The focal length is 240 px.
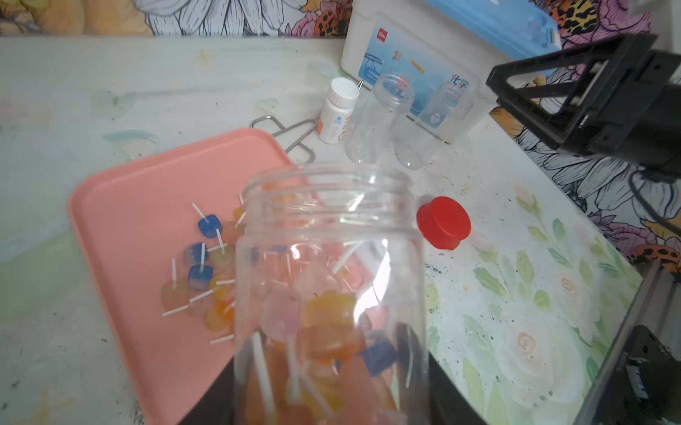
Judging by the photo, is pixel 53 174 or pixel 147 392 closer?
pixel 147 392

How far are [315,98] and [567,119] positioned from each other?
0.347 metres

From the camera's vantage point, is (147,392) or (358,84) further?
(358,84)

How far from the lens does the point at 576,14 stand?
485 mm

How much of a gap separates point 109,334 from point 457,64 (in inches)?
20.39

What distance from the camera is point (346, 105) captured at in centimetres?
32.5

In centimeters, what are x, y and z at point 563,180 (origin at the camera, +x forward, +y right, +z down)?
(57.1, 55.1, -5.5)

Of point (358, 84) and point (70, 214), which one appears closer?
point (70, 214)

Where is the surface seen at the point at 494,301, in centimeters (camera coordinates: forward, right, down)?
(32.2, 21.8, 12.2)

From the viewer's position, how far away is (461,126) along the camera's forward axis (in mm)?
435

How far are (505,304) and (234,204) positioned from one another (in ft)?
1.237

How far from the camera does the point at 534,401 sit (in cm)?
27.3

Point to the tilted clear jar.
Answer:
(331,227)

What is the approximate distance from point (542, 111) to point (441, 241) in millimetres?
184

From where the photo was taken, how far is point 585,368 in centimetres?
31.4

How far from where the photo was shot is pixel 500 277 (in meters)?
0.347

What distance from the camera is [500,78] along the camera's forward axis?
20.8 cm

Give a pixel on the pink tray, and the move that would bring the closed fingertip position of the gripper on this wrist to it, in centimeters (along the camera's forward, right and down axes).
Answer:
(139, 205), offset (15.7, -20.4, -5.0)

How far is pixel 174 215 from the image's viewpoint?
0.257 m
